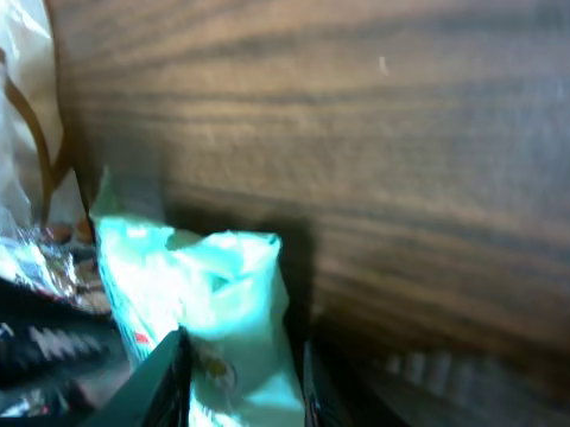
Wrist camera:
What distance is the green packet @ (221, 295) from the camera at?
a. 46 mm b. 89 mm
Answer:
b
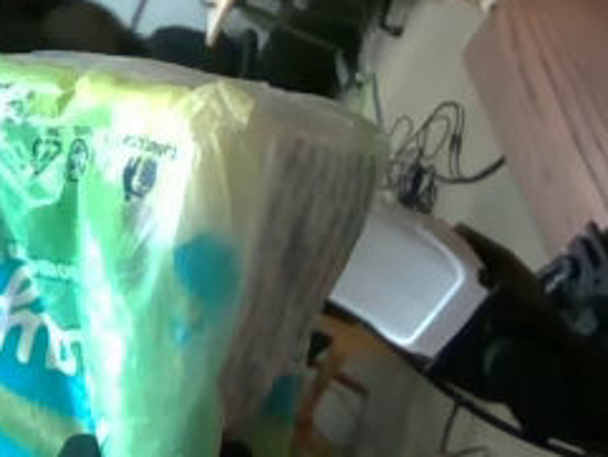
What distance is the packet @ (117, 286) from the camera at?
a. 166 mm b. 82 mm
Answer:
b
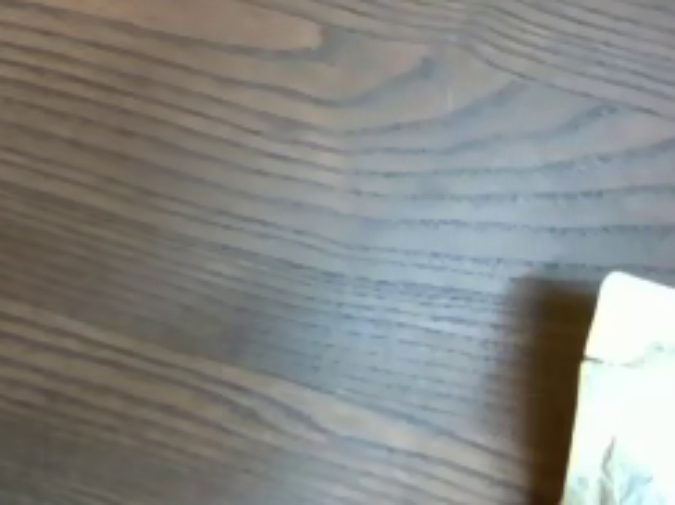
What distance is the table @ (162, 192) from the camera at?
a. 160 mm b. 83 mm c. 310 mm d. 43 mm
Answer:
c
